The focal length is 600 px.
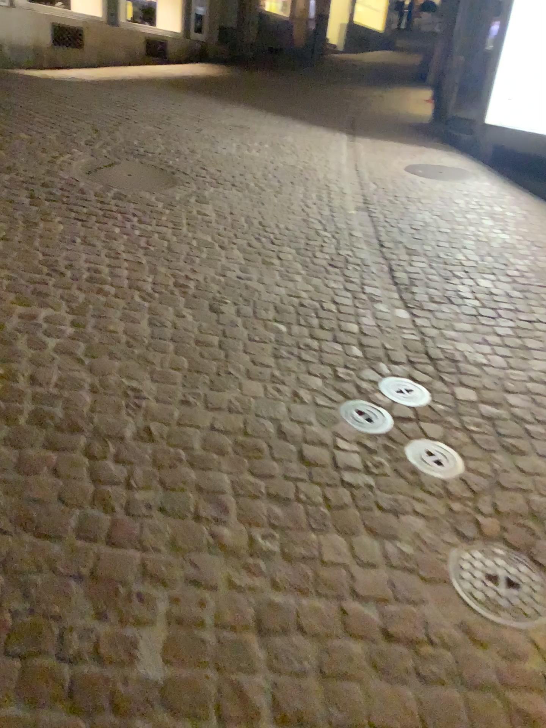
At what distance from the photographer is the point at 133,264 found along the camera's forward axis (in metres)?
2.99

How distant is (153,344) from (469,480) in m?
1.28

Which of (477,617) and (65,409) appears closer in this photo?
(477,617)

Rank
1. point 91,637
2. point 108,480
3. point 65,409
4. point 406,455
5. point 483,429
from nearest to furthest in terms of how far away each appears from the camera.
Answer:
1. point 91,637
2. point 108,480
3. point 65,409
4. point 406,455
5. point 483,429

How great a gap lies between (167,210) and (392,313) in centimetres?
160

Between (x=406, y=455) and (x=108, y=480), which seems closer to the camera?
(x=108, y=480)

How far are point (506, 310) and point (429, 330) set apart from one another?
610 millimetres

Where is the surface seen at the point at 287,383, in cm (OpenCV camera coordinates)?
(6, 11, 233)

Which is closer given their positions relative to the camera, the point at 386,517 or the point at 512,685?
the point at 512,685

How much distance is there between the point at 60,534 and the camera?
1535 mm

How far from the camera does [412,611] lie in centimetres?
153

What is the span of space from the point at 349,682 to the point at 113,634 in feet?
1.74

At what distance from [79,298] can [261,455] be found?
117cm

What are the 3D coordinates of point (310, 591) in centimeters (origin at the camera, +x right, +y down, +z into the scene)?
(10, 60, 153)

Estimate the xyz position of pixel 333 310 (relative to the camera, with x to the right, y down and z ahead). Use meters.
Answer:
(0.30, -0.23, 2.99)

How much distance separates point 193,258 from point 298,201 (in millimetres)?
1548

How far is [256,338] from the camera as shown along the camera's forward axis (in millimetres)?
2592

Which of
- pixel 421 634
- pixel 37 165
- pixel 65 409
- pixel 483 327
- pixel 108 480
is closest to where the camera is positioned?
pixel 421 634

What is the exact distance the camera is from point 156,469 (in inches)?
70.9

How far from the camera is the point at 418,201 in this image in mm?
4996

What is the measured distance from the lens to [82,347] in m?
2.28

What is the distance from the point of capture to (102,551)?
4.97ft

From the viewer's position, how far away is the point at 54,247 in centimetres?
299
